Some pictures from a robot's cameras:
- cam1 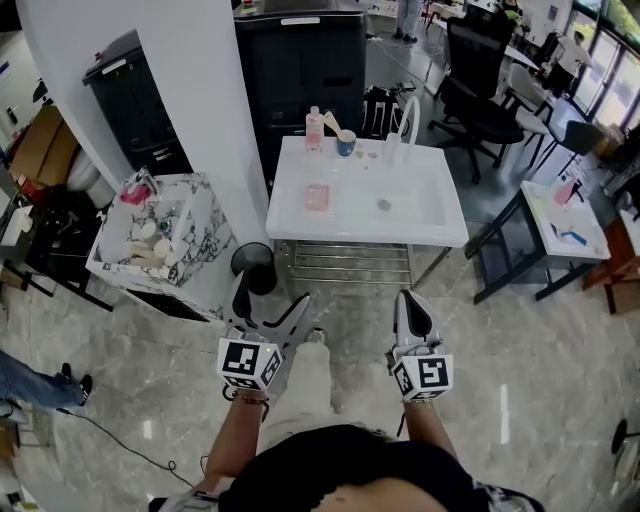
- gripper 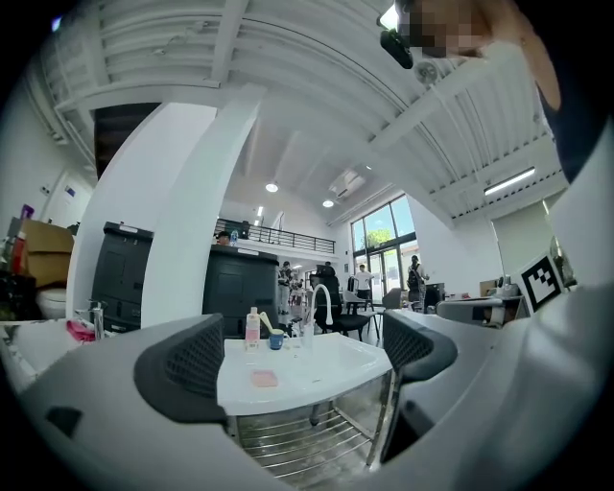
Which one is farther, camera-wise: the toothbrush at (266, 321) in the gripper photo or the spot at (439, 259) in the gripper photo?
spot at (439, 259) in the gripper photo
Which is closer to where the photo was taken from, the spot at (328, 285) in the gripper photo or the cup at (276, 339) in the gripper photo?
cup at (276, 339) in the gripper photo
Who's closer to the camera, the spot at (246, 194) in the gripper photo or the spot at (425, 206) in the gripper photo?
spot at (425, 206) in the gripper photo
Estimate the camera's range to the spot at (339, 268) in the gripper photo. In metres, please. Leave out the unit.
7.31
